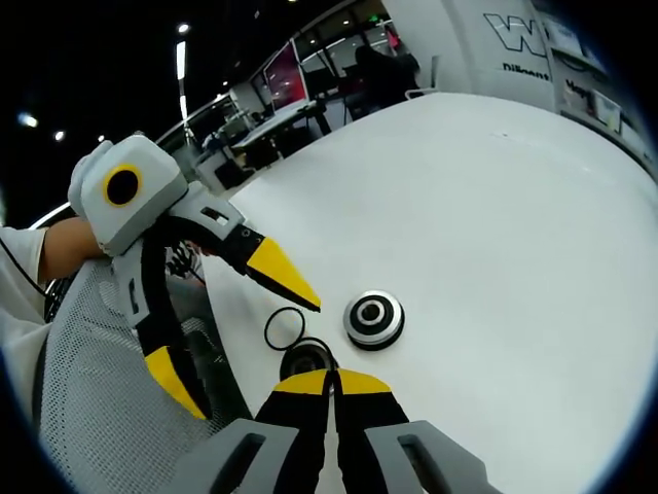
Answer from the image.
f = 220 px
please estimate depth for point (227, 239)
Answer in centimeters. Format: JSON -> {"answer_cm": 11.9}
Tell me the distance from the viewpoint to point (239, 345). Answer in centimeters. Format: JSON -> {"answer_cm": 19.1}
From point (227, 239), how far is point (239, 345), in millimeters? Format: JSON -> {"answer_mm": 124}
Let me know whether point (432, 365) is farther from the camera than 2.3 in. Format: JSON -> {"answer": true}
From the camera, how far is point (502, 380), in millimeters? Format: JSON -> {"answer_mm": 93}
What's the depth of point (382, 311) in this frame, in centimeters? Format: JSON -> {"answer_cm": 14.1}
